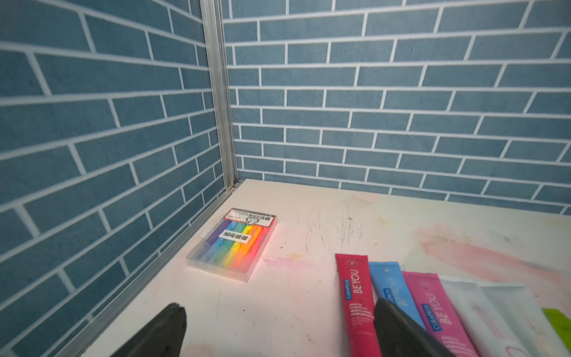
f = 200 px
Input: does the camera sit more than 8 inches from the surface at (275, 134)
Output: Yep.
Input: Which one is less deep in the scene, the surface at (257, 142) or the surface at (68, 35)?
Output: The surface at (68, 35).
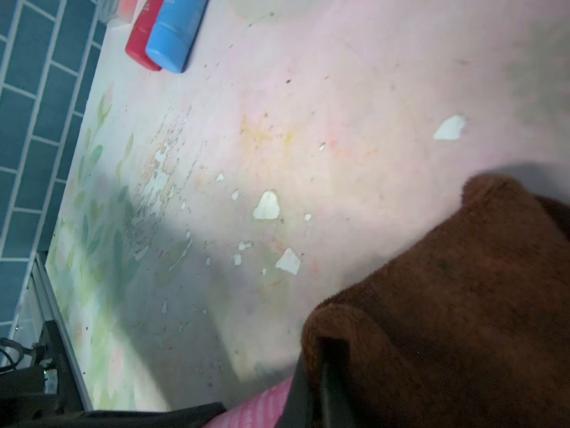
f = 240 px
Input: does the camera sit more than 7.1 inches from the surface at (271, 405)
Output: Nope.
Input: Which one is less deep in the scene, the surface at (264, 353) or the surface at (106, 72)?
Output: The surface at (264, 353).
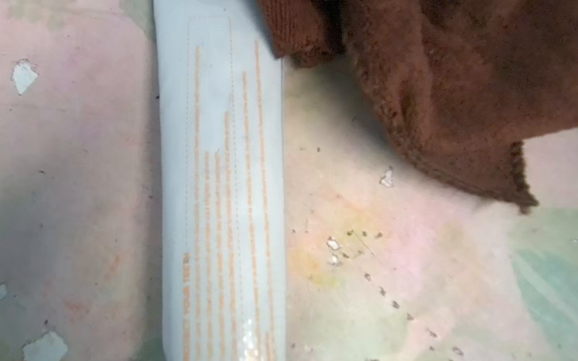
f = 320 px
Input: does the camera sit more than 10 inches from the surface at (520, 50)
Output: Nope.
Input: Which one is less deep in the scene, the surface at (482, 192) or the surface at (159, 356)?
Output: The surface at (159, 356).
